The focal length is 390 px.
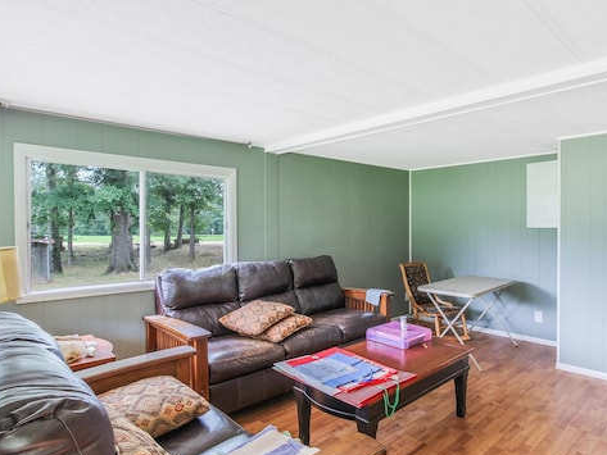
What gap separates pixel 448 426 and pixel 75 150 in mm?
3320

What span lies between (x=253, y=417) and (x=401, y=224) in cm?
356

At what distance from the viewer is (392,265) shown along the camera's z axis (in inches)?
213

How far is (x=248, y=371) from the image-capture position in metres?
2.76

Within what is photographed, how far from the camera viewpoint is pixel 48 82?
244 cm

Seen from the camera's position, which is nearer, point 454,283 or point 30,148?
point 30,148

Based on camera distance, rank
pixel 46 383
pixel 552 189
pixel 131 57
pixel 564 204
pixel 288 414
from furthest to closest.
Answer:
pixel 552 189 > pixel 564 204 > pixel 288 414 > pixel 131 57 > pixel 46 383

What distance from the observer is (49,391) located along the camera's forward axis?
942 mm

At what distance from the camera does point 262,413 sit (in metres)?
2.84

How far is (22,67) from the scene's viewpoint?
2225 mm

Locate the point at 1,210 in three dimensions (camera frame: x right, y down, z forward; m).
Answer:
(-2.01, -0.11, 2.87)

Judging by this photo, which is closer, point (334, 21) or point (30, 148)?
point (334, 21)

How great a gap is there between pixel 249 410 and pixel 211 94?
2214 millimetres

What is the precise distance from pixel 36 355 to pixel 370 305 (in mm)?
3100

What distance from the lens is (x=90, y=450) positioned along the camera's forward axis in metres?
0.89

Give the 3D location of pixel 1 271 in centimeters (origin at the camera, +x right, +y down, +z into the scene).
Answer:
(-155, 23, 221)

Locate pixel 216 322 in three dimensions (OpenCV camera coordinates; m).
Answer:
(-0.69, 0.77, 3.26)

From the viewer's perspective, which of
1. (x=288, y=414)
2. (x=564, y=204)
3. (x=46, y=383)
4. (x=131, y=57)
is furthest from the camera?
(x=564, y=204)

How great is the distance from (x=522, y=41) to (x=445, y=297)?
404 cm

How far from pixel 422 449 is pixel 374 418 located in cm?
71

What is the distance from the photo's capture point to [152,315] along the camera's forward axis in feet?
10.8

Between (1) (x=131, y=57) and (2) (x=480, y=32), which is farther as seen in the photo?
(1) (x=131, y=57)

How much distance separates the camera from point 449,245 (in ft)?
16.9
